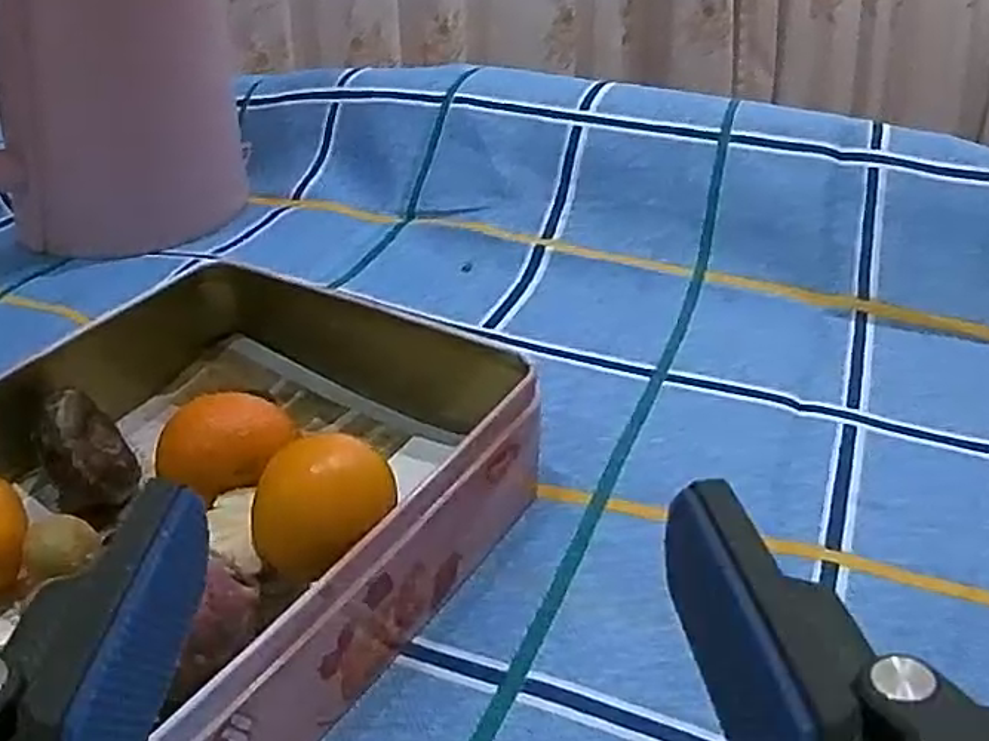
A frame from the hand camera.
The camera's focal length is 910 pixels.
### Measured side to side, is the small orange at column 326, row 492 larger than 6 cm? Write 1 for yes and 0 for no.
0

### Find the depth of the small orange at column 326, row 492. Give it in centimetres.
21.6 cm.

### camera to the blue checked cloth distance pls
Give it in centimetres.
31.5 cm.

